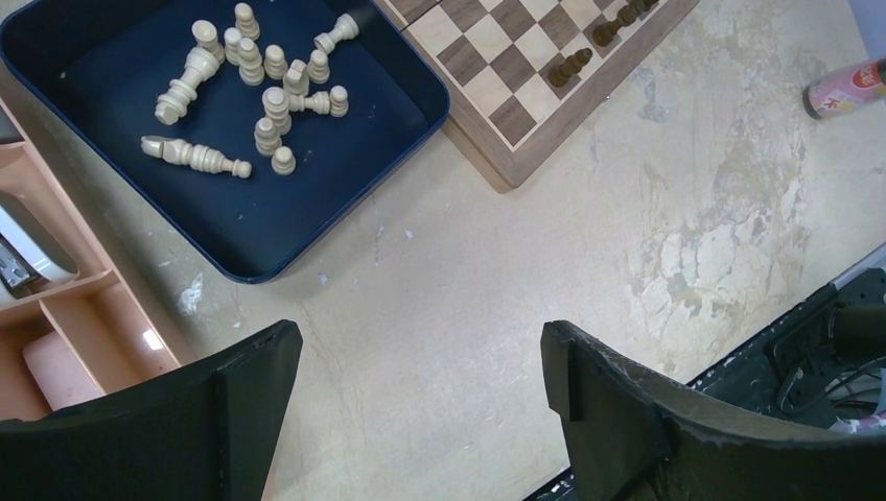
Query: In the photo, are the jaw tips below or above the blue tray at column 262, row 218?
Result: The jaw tips appear below the blue tray at column 262, row 218 in the photo.
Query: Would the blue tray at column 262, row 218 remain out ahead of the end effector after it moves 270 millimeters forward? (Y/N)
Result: N
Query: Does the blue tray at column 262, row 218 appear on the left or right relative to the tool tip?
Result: From what I can see, left.
